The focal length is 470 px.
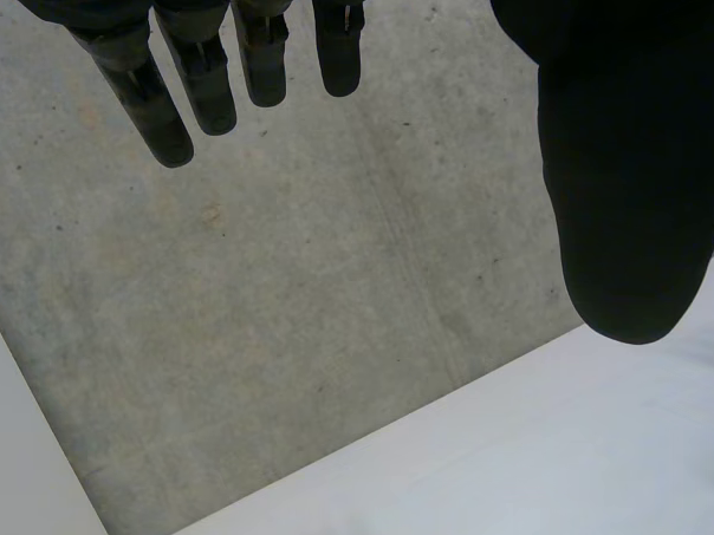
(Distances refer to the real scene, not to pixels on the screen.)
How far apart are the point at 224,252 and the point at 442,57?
1.486ft

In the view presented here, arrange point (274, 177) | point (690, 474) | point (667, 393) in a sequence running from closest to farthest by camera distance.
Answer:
point (690, 474)
point (667, 393)
point (274, 177)

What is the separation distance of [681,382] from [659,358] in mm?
66

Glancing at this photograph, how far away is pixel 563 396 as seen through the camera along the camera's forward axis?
2.035 ft

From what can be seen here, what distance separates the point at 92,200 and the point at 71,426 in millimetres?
320

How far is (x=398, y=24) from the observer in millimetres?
707

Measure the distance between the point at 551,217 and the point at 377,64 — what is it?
0.38 metres

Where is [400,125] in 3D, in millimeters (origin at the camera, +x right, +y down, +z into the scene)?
(67, -220, 718)

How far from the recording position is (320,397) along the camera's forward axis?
716 millimetres

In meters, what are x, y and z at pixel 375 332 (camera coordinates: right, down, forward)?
(0.029, 0.102, 0.729)

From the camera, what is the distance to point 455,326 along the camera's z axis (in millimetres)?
757

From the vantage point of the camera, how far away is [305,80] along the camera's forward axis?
26.91 inches

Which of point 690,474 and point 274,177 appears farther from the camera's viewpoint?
point 274,177

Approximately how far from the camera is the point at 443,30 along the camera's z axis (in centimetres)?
72.2

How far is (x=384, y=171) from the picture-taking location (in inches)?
28.24

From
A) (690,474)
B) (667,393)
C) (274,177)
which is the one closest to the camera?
(690,474)

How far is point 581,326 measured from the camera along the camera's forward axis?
0.80 meters

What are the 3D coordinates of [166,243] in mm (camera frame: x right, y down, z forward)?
(-271, -34, 656)

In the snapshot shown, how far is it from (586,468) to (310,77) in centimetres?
61.5

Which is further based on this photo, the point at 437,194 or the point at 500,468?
the point at 437,194

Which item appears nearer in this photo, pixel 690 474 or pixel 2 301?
pixel 690 474

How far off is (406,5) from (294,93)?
224 millimetres

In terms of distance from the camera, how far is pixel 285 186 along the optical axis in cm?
68.7
